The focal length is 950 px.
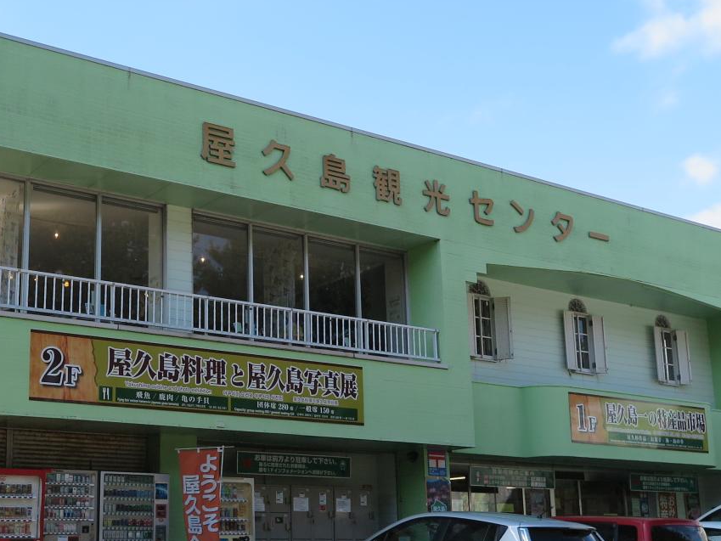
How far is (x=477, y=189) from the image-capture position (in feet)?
61.9

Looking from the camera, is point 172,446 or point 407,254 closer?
point 172,446

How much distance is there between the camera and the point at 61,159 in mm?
13200

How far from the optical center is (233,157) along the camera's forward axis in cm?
1521

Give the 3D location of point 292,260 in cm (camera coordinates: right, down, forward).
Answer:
(-123, -18, 1707)

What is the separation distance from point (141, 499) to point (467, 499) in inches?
299

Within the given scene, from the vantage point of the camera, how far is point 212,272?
1588cm

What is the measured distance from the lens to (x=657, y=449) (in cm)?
2078

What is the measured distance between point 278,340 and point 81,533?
441 cm

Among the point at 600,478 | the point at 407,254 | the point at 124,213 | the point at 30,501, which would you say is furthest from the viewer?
the point at 600,478

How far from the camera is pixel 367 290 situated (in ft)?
60.3

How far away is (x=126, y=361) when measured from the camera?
13.0 meters

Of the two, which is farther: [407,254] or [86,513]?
[407,254]

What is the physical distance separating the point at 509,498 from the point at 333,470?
4786 mm

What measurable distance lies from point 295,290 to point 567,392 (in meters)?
5.88

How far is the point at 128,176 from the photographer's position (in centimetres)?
1401

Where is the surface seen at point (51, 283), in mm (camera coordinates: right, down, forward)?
(-4554, 166, 13574)

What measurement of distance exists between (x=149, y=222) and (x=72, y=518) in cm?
487

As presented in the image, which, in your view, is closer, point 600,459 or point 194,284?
point 194,284

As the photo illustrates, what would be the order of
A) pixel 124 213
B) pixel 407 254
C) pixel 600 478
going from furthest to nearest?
1. pixel 600 478
2. pixel 407 254
3. pixel 124 213

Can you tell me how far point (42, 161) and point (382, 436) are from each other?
23.4 feet

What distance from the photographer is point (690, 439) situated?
21.5 metres

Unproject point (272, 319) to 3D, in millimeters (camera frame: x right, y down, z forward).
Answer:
(-1512, 838, 16160)
